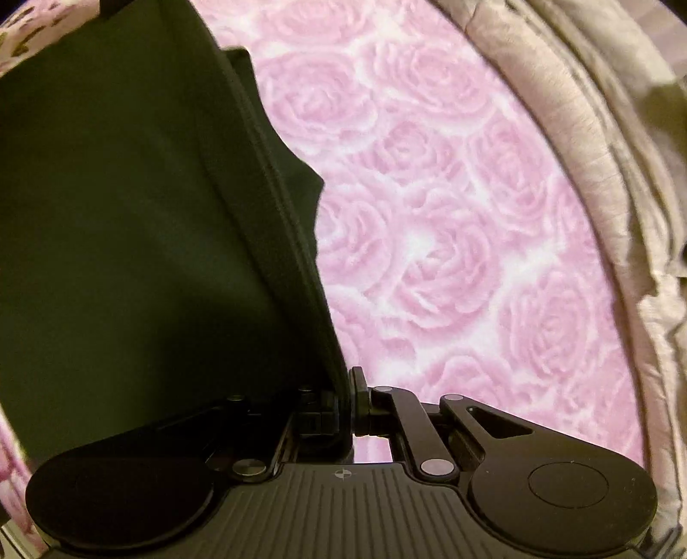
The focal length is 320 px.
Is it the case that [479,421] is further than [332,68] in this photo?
No

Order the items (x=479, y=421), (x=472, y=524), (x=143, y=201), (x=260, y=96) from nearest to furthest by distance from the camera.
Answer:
(x=472, y=524) → (x=479, y=421) → (x=143, y=201) → (x=260, y=96)

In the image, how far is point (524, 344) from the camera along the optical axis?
0.248 meters

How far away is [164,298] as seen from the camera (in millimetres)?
151

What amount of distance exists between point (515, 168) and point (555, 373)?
8.02 inches

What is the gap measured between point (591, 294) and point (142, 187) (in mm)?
416

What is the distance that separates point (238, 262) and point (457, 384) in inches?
7.20

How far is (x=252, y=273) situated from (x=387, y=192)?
12.5cm

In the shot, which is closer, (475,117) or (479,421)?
(479,421)

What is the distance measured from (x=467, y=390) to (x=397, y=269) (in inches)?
4.38

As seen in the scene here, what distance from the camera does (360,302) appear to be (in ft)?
0.711

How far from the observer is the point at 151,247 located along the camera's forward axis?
0.482 feet

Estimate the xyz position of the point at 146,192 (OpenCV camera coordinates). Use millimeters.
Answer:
(-103, -58, 143)

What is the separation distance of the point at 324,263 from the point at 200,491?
0.179 metres

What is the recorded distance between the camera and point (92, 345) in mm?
139

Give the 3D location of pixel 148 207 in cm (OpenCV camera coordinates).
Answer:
(-10.2, -5.0, 14.4)

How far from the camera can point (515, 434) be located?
2.63 inches

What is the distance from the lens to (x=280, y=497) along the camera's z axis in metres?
0.049

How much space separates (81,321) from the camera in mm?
137

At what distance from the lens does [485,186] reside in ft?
0.811

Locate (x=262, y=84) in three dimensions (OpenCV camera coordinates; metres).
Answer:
(-0.062, -0.174, 0.210)

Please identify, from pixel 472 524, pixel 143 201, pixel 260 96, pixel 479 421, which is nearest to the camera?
pixel 472 524
